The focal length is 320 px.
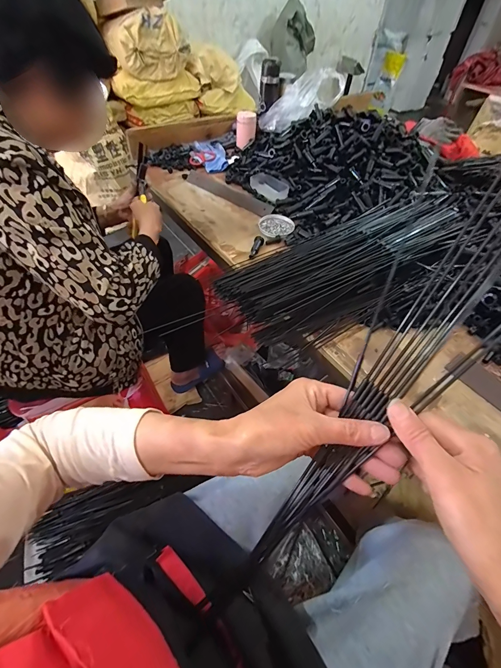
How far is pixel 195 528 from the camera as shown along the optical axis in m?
0.467

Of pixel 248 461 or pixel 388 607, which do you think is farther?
pixel 388 607

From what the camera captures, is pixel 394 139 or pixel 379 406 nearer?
pixel 379 406

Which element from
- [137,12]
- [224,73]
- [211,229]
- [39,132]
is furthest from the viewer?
[224,73]

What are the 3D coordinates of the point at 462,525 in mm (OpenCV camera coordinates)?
(124, 112, 188)

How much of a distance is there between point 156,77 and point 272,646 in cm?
221.7

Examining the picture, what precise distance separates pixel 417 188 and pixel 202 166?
2.046 ft

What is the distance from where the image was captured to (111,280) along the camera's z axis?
0.554m

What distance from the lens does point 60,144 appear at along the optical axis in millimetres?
633

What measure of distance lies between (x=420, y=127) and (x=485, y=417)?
1.141 meters

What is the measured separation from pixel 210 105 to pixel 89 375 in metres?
1.836

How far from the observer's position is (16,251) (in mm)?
509

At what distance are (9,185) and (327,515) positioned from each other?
1.140 metres

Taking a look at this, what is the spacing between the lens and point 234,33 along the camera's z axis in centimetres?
210.1

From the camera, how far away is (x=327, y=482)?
10.88 inches

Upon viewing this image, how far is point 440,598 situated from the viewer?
39.4 cm

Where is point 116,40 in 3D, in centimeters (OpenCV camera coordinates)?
(-64.4, -141.2, 154.5)

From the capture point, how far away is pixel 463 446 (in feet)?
0.722

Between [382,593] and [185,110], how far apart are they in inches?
87.37

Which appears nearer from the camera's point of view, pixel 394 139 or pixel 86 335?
pixel 86 335

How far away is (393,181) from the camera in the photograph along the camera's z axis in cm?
83.7

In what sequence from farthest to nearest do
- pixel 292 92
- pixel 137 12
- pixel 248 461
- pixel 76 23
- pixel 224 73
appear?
pixel 224 73
pixel 137 12
pixel 292 92
pixel 76 23
pixel 248 461

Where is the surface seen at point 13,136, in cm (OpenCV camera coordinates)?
(-36.6, -30.4, 49.5)
